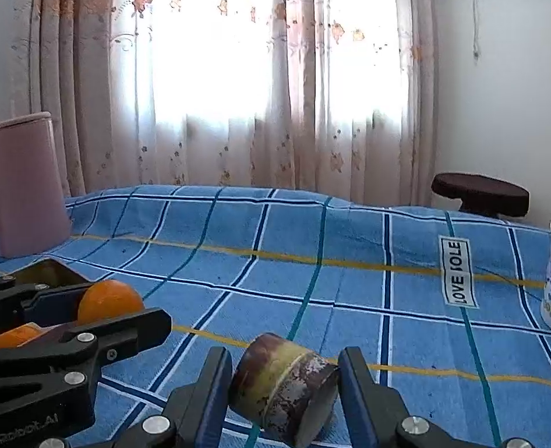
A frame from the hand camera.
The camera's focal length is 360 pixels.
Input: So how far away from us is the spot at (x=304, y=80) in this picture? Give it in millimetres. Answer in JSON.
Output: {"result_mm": 1515}
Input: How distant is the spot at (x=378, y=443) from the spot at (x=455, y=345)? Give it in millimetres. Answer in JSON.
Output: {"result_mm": 227}
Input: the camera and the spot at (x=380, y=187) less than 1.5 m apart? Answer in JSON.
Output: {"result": false}
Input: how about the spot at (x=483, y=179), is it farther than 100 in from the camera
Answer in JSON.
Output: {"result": false}
